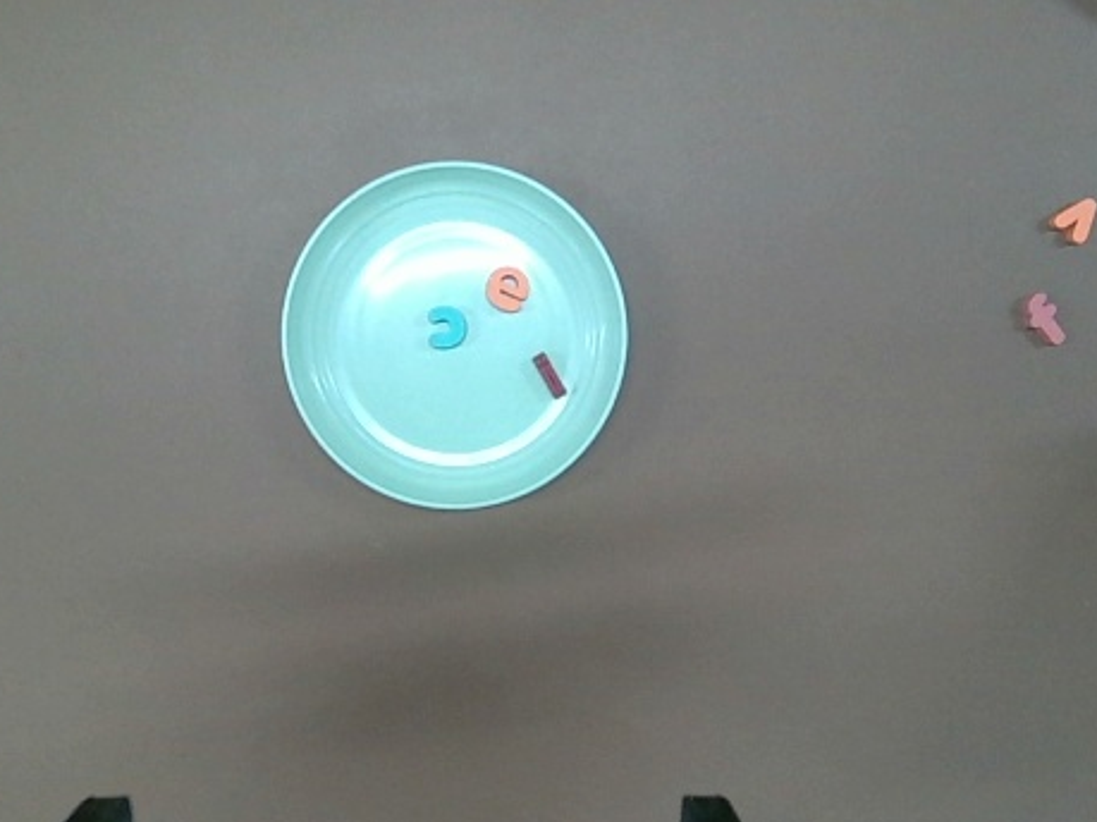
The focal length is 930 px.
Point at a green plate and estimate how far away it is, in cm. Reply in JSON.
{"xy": [421, 385], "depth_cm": 55.1}
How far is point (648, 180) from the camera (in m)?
0.542
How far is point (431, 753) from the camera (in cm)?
59.1
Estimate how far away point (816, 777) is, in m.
0.594
